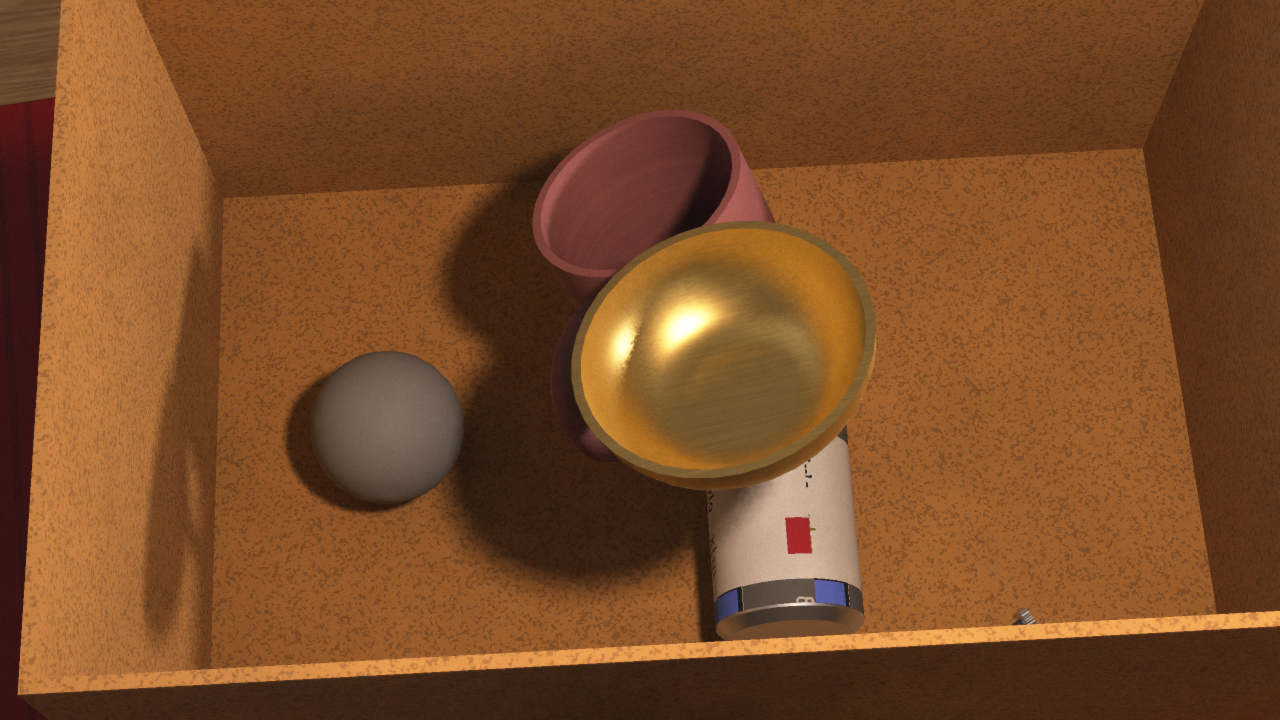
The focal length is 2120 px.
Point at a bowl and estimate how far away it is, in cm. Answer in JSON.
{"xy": [725, 355], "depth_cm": 66.8}
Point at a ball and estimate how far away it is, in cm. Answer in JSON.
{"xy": [387, 427], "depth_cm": 75.9}
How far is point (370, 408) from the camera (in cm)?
76.0
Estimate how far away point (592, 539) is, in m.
0.798
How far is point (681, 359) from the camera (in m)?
0.671
